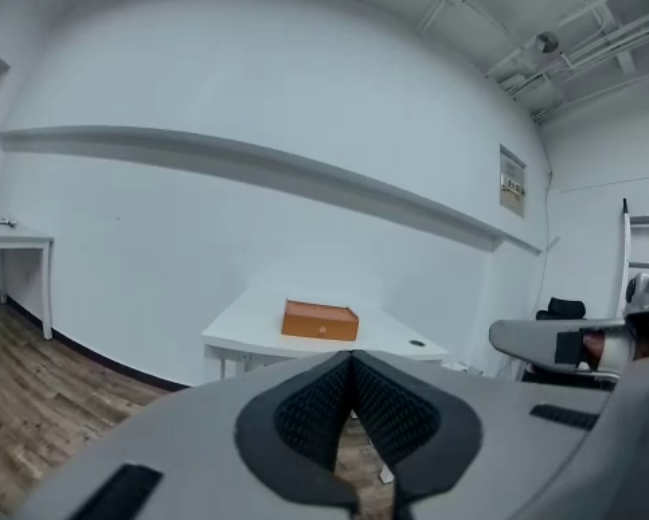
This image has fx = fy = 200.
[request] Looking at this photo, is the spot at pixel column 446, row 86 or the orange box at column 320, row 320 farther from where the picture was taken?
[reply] My answer is the spot at pixel column 446, row 86.
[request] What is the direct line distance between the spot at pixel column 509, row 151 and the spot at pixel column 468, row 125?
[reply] roughly 57.0 cm
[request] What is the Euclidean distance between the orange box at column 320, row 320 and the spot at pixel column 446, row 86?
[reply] I'd say 188.8 cm.
